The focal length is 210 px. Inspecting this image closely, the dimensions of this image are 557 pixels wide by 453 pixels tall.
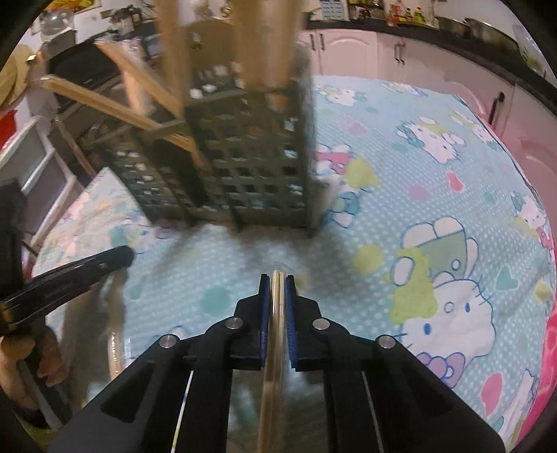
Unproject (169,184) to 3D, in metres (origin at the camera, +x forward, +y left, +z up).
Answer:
(0.151, 0.085, 0.035)

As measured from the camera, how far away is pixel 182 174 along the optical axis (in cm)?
15.2

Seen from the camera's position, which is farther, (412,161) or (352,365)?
(412,161)

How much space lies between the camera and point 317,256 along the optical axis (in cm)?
14.3

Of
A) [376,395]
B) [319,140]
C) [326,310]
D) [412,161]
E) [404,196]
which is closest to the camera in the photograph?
[376,395]

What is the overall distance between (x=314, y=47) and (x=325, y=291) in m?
1.518

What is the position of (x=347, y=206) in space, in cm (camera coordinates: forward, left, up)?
(16.1, -5.6, 1.8)

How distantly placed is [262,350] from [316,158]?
18.7 centimetres

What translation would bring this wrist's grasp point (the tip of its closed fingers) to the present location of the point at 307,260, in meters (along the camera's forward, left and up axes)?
(0.014, -0.020, 0.016)

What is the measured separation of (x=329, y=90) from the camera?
332mm

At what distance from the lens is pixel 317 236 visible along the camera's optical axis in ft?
0.497

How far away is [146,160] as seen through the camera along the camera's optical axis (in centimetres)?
13.0

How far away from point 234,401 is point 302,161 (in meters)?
0.145

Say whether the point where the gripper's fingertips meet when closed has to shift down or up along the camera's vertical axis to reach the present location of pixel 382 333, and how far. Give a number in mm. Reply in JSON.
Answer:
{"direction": "down", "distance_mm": 25}

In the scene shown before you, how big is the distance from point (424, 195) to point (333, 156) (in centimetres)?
10.0

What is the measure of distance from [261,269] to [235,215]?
0.047m

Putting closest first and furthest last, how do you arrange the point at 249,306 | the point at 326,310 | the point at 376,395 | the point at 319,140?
the point at 376,395 < the point at 249,306 < the point at 326,310 < the point at 319,140

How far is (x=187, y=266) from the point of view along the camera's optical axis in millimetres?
158

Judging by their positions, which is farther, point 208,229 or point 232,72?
point 208,229

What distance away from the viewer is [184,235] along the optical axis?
17.7 centimetres

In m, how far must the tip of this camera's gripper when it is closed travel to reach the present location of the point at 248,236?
0.052

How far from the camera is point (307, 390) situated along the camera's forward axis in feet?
0.308

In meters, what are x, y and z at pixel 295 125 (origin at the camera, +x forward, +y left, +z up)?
(0.093, -0.009, 0.049)

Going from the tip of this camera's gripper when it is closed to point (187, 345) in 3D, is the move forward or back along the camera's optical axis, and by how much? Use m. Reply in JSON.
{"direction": "back", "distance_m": 0.061}

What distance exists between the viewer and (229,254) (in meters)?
0.157

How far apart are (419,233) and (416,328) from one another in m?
0.068

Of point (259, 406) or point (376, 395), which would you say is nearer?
point (376, 395)
